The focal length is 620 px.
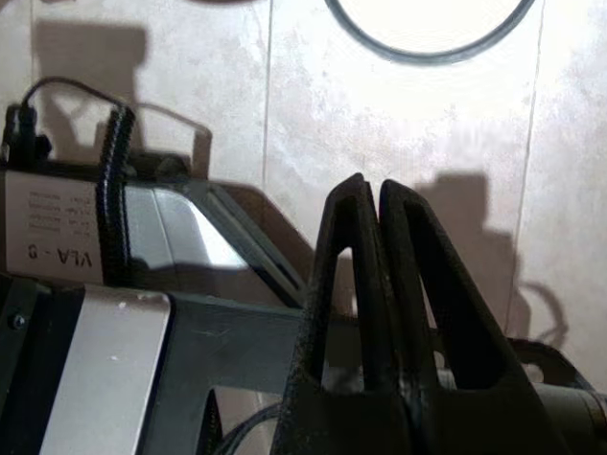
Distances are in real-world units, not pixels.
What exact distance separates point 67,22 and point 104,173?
14.17 inches

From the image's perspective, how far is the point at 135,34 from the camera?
75.9cm

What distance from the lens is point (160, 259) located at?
53.3 centimetres

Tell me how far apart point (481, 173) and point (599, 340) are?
0.800 feet

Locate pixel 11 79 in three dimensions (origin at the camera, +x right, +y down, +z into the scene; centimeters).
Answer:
(-37.5, -18.9, 80.7)

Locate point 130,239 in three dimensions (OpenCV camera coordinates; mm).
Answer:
(-147, 11, 534)

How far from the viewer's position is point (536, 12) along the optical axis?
2.169ft

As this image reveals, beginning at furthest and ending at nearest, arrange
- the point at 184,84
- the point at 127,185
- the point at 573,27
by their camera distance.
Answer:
the point at 184,84 → the point at 573,27 → the point at 127,185

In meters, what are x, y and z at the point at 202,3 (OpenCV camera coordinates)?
(-0.119, -0.265, 0.736)

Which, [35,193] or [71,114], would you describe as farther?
[71,114]

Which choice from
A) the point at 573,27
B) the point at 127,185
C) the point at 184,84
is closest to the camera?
the point at 127,185

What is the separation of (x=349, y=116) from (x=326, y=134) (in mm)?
35

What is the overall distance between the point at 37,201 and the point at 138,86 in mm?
275

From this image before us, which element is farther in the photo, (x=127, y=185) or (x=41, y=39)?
(x=41, y=39)

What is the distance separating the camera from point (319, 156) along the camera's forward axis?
742 mm

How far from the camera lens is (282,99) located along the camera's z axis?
0.74 metres

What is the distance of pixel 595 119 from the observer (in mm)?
669

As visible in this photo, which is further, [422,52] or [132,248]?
[422,52]

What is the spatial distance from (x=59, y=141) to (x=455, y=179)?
50.2 cm

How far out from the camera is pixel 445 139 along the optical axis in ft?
2.32

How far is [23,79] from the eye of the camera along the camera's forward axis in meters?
0.80

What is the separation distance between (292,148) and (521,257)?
299 millimetres

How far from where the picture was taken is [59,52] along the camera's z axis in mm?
785
